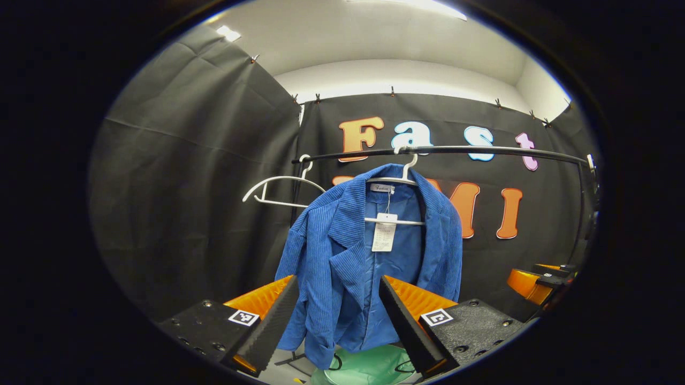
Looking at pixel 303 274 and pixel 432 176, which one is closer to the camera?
pixel 303 274

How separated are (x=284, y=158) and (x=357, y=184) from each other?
86.9 centimetres

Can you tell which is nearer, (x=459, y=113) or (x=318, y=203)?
(x=318, y=203)

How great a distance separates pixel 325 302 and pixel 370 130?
948 millimetres

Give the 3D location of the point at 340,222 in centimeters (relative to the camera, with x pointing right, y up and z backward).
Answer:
(-0.2, -5.4, -28.9)

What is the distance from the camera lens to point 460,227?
347 millimetres

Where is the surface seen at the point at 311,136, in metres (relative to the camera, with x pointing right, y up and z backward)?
(-0.205, 0.454, -1.090)

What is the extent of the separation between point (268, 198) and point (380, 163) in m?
0.65

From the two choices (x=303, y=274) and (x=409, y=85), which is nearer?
(x=303, y=274)

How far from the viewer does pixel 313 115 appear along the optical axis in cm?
113.0

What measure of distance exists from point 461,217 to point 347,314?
2.219 feet

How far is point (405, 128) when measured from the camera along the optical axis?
0.84 m

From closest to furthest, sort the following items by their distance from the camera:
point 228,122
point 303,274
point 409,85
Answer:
point 303,274 → point 228,122 → point 409,85

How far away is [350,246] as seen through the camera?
285 mm

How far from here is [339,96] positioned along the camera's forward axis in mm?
1082

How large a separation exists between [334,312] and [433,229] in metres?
0.28

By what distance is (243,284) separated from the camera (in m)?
0.67

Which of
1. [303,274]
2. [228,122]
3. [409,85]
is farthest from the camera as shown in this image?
[409,85]

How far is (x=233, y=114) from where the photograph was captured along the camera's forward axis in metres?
0.61

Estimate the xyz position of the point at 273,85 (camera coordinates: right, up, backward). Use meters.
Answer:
(-0.439, 0.797, -0.824)

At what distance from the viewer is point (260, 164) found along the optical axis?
2.759 ft

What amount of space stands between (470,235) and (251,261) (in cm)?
112.2

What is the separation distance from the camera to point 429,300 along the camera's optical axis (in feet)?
0.28
